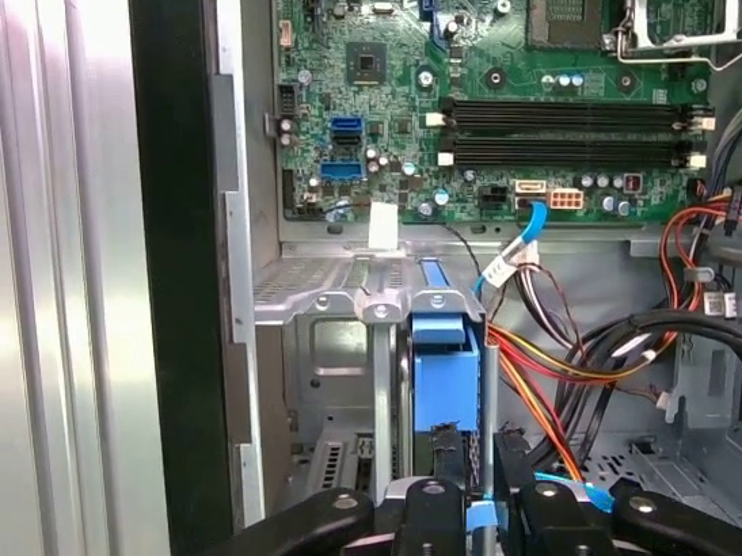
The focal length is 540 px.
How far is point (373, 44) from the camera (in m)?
0.297
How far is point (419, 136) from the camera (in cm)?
30.6
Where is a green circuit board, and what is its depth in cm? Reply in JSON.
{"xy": [357, 58], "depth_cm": 29.8}
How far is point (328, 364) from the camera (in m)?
0.338
